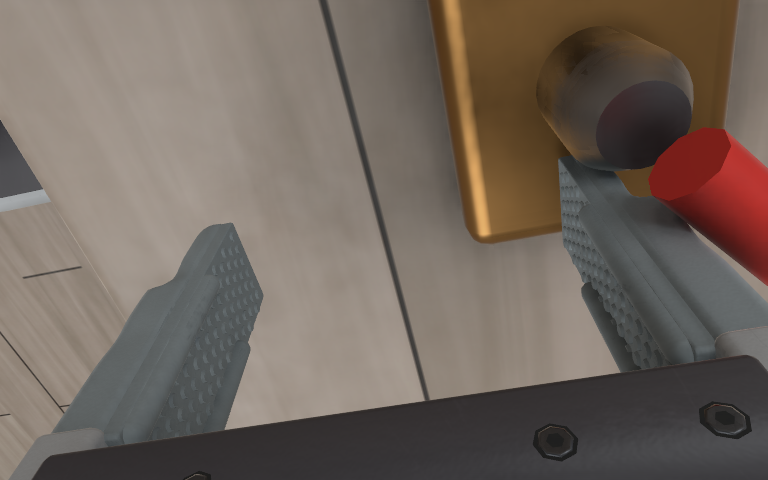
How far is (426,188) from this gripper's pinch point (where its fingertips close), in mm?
40

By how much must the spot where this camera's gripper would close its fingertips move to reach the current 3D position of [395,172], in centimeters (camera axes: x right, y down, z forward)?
(0.0, -2.2, 3.2)

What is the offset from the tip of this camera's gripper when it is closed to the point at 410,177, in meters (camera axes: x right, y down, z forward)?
(0.005, -0.020, 0.033)

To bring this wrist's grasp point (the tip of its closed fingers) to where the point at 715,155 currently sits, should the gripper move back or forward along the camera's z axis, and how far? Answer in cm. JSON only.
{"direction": "back", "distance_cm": 6.2}

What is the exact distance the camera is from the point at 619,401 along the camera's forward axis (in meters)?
0.060

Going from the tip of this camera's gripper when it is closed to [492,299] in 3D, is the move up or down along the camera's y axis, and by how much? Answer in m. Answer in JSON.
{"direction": "down", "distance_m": 0.027}

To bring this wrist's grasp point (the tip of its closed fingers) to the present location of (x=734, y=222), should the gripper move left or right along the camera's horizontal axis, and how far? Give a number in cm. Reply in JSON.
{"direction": "right", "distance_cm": 5.9}

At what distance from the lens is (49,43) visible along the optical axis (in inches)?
6.47

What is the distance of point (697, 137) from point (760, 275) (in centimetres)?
3.2

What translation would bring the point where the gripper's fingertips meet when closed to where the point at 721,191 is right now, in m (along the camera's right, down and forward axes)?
(0.054, -0.006, -0.063)

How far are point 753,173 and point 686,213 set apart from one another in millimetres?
12

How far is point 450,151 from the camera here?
18.1 centimetres

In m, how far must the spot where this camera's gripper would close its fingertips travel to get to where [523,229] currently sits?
0.043

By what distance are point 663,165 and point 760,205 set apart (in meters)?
0.017

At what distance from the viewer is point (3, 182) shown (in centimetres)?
78.7

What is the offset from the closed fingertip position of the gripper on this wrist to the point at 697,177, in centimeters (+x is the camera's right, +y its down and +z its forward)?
(5.1, -0.9, -6.1)

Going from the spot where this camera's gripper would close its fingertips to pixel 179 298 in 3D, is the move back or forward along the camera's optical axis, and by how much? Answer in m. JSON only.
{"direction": "back", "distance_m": 0.032}

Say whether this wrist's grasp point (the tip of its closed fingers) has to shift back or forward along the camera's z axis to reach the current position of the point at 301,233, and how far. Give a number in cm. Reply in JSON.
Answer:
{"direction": "forward", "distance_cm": 4.6}

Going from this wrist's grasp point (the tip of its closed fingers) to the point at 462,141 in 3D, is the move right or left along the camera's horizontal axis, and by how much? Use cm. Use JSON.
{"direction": "right", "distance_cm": 1.9}

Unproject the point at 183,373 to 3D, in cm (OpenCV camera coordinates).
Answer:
(-4.3, 2.9, 11.2)
